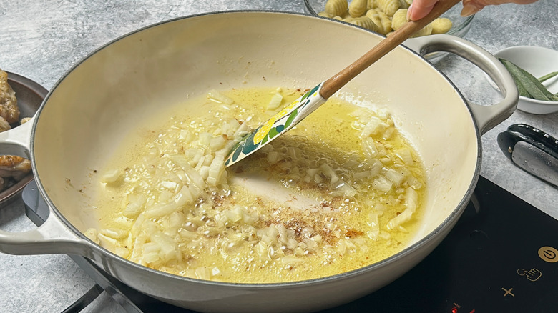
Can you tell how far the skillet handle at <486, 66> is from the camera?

22 inches

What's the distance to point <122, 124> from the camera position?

25 inches

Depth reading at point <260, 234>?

22 inches

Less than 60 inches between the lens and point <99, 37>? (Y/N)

Y

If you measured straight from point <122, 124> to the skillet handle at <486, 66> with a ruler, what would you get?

12 inches

